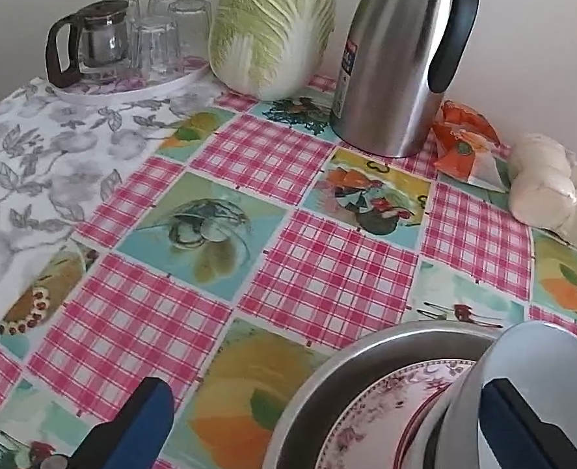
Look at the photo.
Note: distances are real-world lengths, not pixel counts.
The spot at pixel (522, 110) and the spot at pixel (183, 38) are 50.7 cm apart.
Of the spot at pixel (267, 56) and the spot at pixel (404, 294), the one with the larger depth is the spot at pixel (267, 56).
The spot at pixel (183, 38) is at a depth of 50.1 cm.
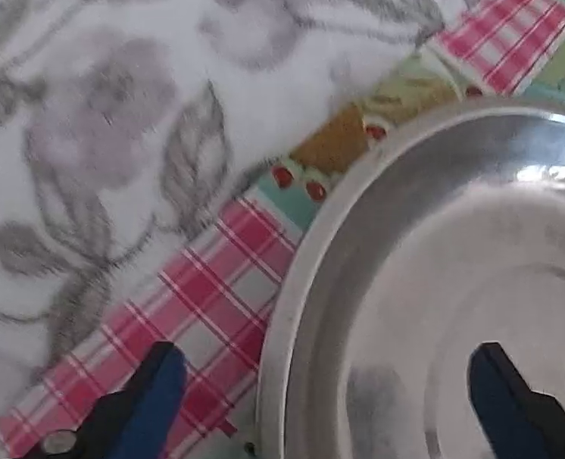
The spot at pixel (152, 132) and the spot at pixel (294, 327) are 9.3 cm apart.
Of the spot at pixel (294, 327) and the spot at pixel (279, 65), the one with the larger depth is the spot at pixel (279, 65).
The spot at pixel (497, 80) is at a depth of 20.2 cm.
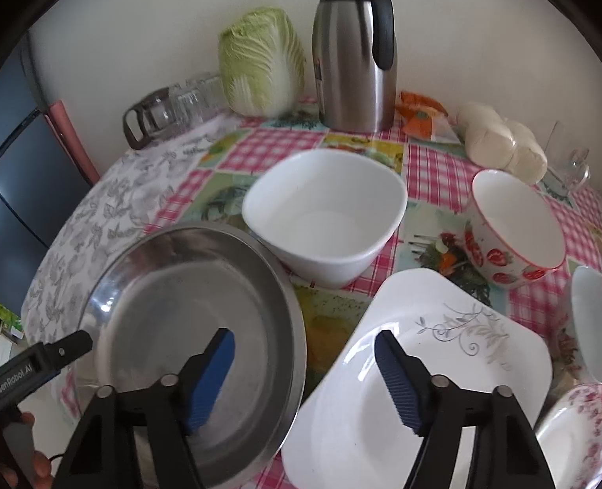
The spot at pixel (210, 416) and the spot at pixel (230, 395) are 2.5 cm apart.
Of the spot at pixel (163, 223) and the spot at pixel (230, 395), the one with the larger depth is the spot at pixel (163, 223).
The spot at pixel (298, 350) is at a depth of 13.1 cm.
